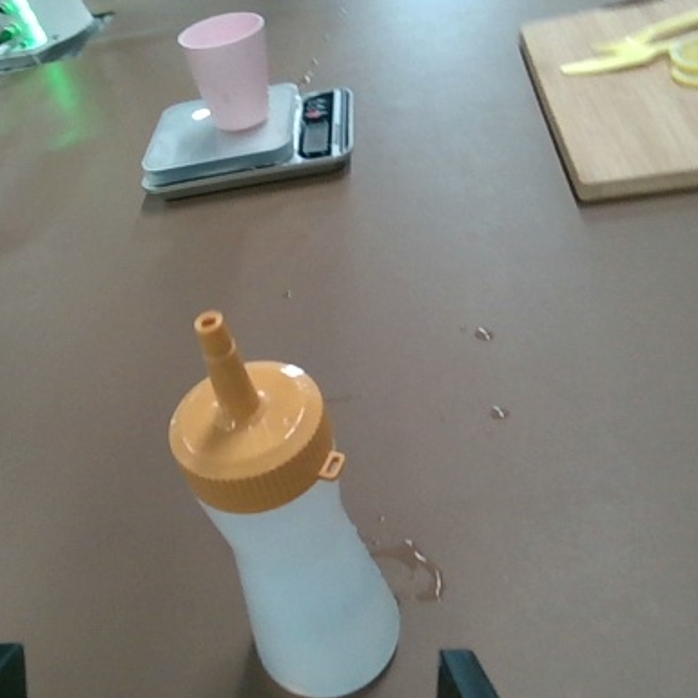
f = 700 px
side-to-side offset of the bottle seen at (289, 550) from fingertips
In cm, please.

right 1.3 cm

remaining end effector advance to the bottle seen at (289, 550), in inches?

3.2 in

